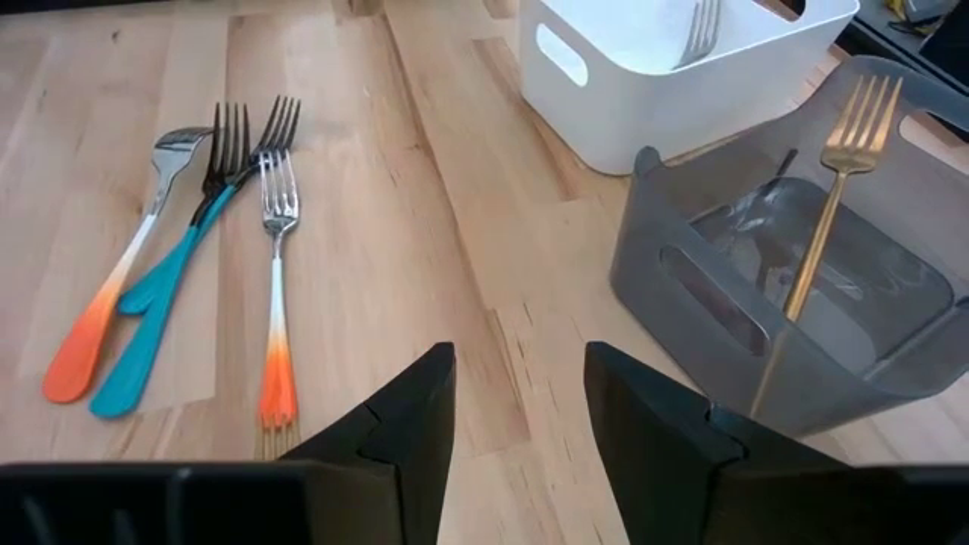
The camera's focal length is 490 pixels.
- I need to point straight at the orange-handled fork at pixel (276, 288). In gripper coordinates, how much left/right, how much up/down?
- 4.8 inches to the left and 1.7 inches down
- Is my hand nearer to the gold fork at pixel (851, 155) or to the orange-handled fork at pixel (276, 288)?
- the orange-handled fork
